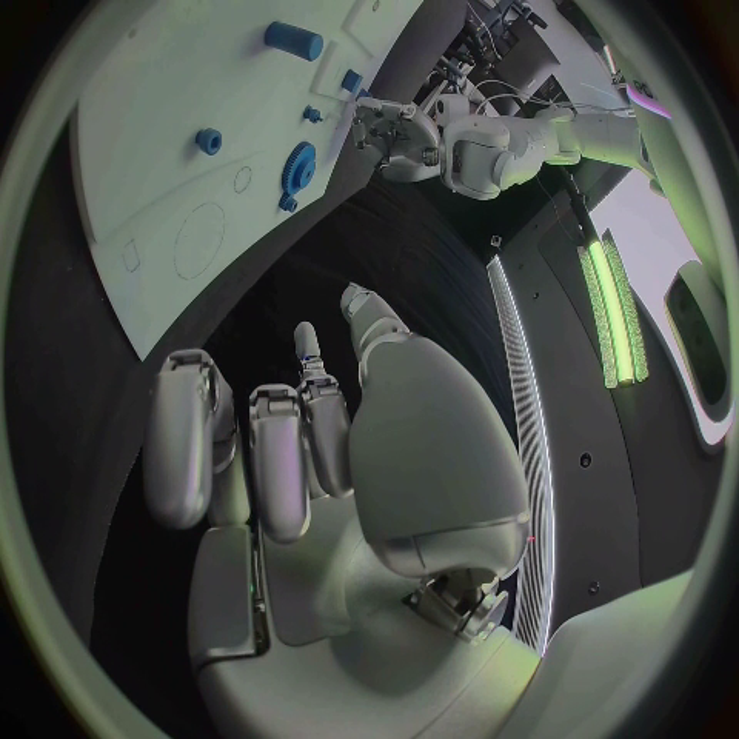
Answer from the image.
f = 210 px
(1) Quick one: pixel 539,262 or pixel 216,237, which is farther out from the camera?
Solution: pixel 539,262
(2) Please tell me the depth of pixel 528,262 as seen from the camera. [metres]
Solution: 1.59 m
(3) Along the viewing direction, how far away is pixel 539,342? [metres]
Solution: 1.25 m
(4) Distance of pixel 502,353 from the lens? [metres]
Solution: 1.53 m
